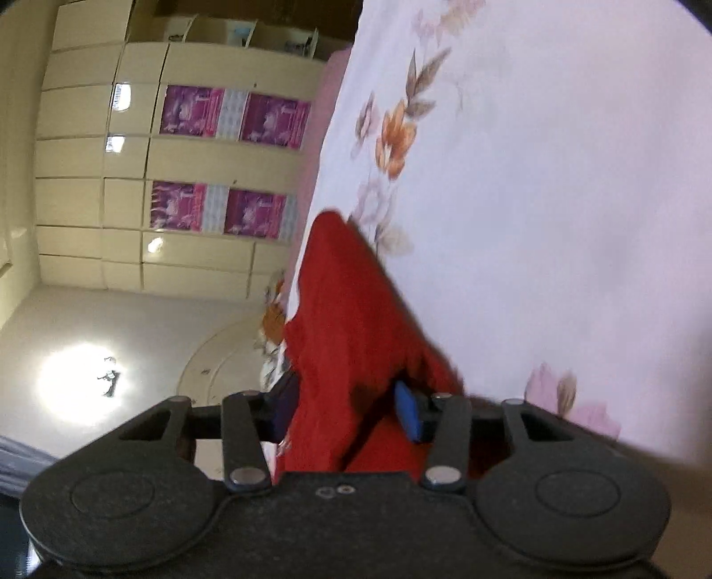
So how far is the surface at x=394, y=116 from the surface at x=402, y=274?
~0.113 m
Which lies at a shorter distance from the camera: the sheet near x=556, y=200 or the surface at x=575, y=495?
the surface at x=575, y=495
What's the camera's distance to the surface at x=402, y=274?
~0.175 m
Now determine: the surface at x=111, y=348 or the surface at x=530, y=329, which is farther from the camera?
the surface at x=111, y=348
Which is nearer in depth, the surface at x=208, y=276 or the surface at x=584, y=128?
the surface at x=584, y=128
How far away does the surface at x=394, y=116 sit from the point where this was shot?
~0.197 m
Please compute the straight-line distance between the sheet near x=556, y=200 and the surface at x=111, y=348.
~2.563 m
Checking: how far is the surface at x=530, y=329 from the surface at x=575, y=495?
~0.063 m
